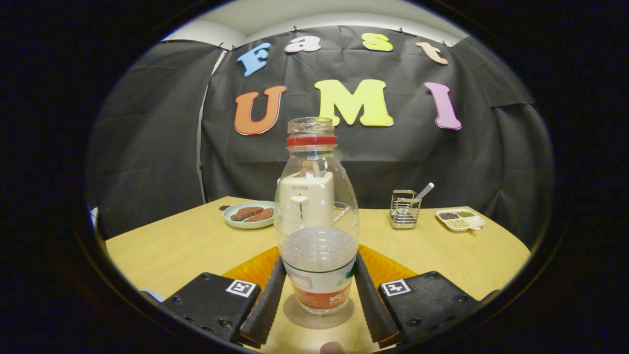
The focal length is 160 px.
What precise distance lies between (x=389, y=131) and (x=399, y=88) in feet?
0.894

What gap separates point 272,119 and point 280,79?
290 millimetres

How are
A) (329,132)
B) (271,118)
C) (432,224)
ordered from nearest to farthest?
1. (329,132)
2. (432,224)
3. (271,118)

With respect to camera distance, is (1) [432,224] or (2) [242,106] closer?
(1) [432,224]

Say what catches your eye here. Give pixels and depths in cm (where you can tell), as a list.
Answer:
- wire rack [404,210]
- plate [247,215]: 47.9 cm
- cup [344,216]: 9.8 cm
- wooden table [186,246]
- clear bottle [317,216]
- white tray [461,219]

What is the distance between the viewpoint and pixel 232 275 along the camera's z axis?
0.263 ft

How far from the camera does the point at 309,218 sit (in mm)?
94

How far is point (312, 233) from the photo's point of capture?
0.308ft

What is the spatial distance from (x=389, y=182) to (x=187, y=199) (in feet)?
3.762

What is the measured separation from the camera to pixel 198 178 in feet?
2.806

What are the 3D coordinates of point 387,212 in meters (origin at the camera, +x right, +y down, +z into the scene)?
(0.202, 0.099, 0.436)

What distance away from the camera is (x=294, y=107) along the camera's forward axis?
689 millimetres

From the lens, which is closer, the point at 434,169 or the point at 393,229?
the point at 393,229

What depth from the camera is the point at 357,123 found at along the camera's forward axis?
62.3cm

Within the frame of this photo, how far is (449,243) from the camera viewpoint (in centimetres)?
25.0

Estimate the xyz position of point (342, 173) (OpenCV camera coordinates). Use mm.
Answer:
(15, -7, 102)

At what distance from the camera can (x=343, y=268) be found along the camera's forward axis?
9.9 centimetres

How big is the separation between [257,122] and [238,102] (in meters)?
0.258
